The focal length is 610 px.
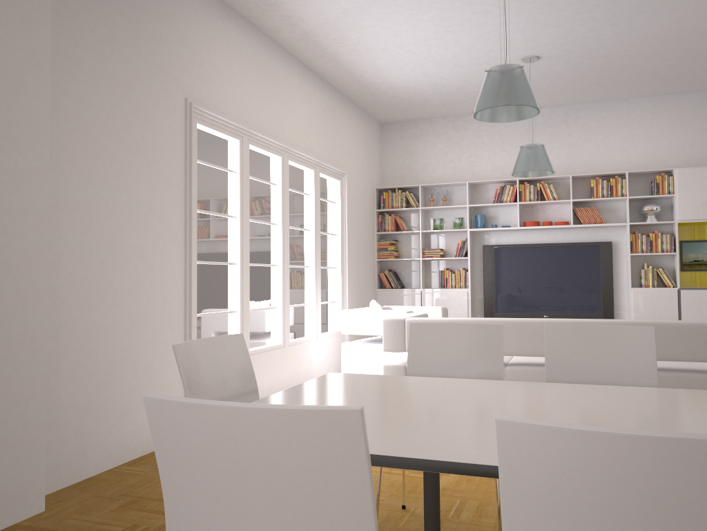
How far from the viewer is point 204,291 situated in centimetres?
486

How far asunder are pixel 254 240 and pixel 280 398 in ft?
11.6

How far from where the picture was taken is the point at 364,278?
27.4ft

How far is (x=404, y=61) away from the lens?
6.63 metres

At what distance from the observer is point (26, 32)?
121 inches

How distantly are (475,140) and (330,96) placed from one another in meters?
2.48

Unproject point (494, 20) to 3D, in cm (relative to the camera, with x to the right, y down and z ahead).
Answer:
(129, -212, 558)

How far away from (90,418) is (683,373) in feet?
12.4

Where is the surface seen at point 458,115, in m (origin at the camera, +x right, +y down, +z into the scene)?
(1.50, -1.97, 8.80)

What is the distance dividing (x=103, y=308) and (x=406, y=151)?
6.12 m

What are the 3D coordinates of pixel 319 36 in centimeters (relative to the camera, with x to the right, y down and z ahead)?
(-33, -209, 591)

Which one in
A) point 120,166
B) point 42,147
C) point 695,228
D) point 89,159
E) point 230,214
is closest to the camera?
point 42,147

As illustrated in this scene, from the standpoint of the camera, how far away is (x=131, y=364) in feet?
13.1

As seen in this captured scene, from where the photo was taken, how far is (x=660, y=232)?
7.81 metres

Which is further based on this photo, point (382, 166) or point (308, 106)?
point (382, 166)

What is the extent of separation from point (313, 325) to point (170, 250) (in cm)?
267

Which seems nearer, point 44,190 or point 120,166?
point 44,190

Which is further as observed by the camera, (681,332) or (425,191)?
(425,191)

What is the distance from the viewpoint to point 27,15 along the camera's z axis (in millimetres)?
3067

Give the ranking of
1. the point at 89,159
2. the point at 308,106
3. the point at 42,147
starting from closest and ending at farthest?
the point at 42,147 < the point at 89,159 < the point at 308,106

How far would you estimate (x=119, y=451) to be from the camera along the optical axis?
12.7ft

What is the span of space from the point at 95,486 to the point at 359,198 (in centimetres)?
540

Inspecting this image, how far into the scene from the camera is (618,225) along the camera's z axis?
772cm
